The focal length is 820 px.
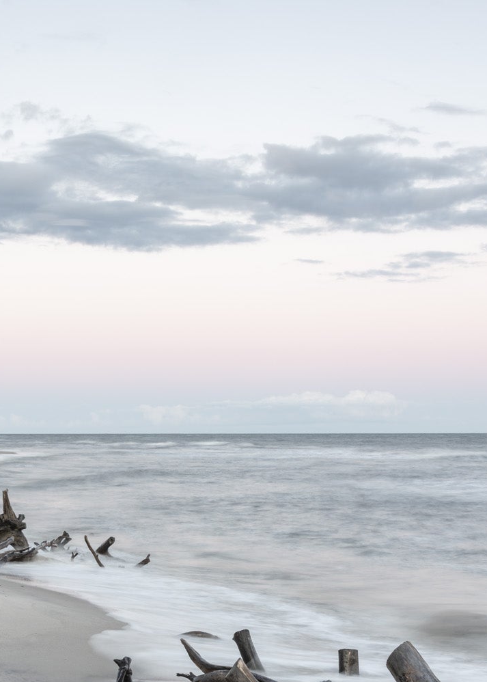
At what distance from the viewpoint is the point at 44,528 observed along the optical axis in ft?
53.4

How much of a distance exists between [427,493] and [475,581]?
58.4 ft

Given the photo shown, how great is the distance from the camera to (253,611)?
9.45 meters

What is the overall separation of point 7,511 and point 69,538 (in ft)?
4.98

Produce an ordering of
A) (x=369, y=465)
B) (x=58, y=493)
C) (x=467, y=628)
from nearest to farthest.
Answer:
1. (x=467, y=628)
2. (x=58, y=493)
3. (x=369, y=465)

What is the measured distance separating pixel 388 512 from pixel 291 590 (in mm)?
12255

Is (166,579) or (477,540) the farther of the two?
(477,540)

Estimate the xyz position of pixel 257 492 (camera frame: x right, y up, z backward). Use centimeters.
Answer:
(50, -547, -2915)

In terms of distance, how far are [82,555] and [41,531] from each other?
3810 mm

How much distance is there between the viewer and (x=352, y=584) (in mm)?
12325

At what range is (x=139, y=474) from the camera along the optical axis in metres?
38.2

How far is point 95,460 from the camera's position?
172 ft

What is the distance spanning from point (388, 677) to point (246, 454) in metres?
65.6

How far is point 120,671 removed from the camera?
5242 mm

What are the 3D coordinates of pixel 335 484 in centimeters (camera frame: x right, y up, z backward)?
(383, -600, -3385)

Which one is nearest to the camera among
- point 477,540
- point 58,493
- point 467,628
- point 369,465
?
point 467,628

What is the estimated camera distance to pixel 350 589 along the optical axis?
11915 mm

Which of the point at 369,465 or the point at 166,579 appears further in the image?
the point at 369,465

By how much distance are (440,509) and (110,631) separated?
1863 centimetres

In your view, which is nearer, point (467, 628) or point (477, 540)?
point (467, 628)

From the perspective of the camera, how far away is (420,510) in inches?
943

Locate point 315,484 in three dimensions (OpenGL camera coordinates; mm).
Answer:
(3014, -5983, -33880)

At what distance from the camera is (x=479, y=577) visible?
13.4 meters
